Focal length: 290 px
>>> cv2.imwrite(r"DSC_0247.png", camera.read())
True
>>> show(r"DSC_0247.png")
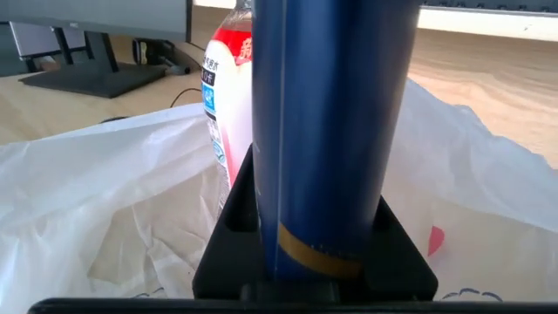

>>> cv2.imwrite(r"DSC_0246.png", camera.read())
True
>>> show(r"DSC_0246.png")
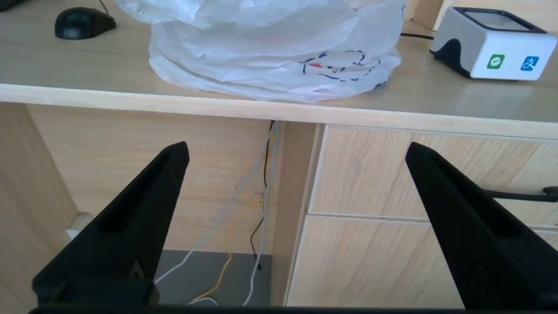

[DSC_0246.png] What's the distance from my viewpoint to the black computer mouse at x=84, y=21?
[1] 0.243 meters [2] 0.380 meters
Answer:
2
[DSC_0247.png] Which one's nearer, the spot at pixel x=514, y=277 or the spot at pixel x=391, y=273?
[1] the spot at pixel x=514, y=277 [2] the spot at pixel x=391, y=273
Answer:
2
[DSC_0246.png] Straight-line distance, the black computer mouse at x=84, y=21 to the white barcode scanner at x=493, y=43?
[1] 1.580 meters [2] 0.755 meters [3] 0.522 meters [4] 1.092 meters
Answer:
3
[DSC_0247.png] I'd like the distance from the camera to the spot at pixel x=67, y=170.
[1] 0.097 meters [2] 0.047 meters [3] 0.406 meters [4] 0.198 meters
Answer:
4
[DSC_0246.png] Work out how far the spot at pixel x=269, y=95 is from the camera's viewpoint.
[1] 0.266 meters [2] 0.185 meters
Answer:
1
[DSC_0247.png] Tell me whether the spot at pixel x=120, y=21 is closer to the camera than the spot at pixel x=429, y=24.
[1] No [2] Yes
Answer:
1
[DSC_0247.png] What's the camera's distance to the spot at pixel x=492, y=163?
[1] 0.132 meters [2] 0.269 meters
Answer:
1
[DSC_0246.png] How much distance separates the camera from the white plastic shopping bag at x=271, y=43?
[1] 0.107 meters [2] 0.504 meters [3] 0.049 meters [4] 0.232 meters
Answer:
4
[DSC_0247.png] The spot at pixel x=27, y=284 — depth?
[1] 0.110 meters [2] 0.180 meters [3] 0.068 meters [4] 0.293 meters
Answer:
2
